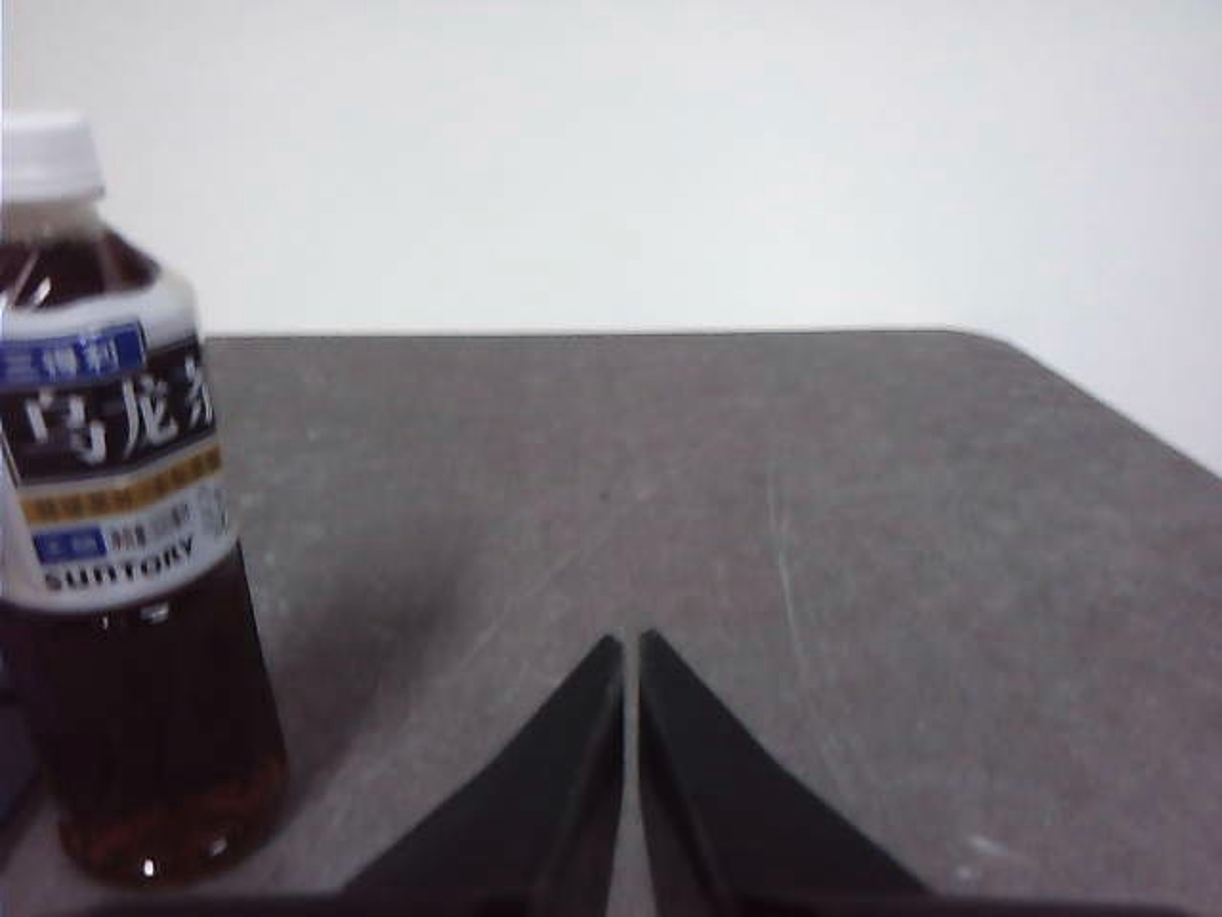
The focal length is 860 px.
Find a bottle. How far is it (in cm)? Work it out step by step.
Pixel: (128, 639)
Endpoints: (23, 116), (179, 879)
Apparent size = sqrt((179 - 23)**2 + (879 - 116)**2) = 779 px
True size ~ 20.3 cm
Depth = focal length * true size / apparent size = 860 * 20.3 / 779 = 22.4 cm
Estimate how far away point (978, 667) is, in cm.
34.9
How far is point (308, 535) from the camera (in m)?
0.419
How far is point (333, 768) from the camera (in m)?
0.290
